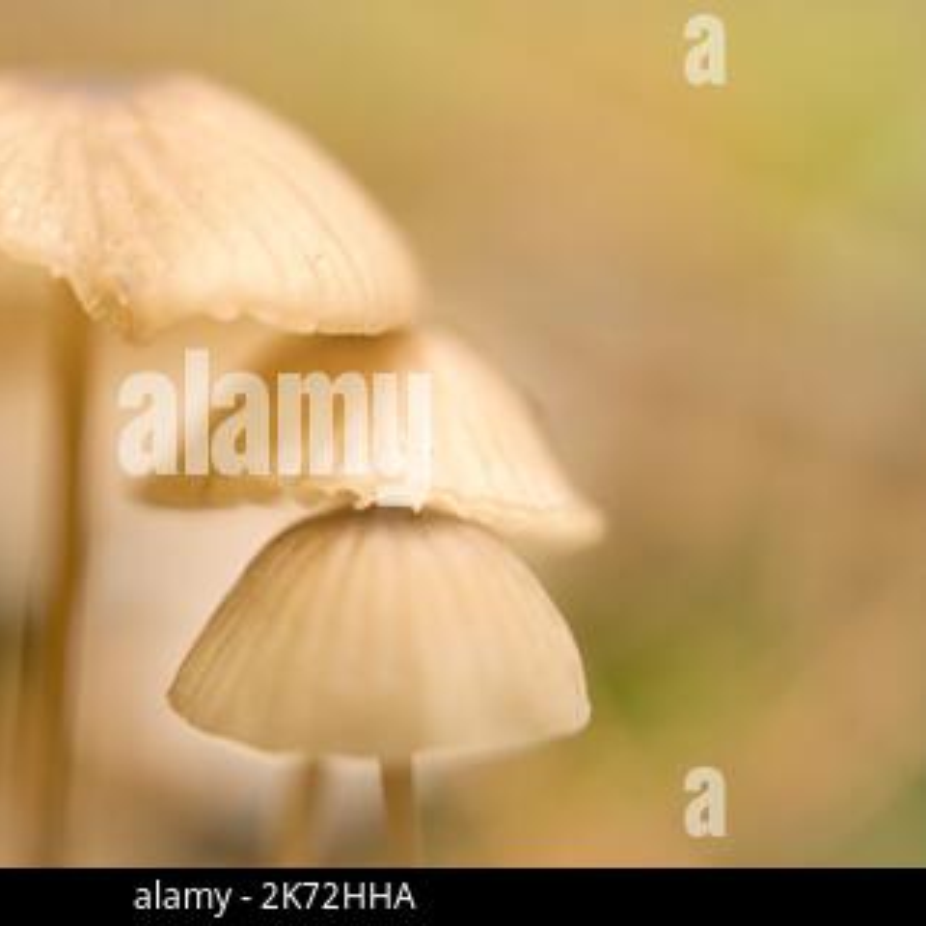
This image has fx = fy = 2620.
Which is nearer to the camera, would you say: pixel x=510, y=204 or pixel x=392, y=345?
pixel x=392, y=345
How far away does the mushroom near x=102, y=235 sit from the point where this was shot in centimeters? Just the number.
8.0
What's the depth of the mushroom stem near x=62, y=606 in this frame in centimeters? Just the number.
9.3
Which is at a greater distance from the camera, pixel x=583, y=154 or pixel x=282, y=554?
pixel x=583, y=154
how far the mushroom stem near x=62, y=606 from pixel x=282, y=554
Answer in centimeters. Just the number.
1.2
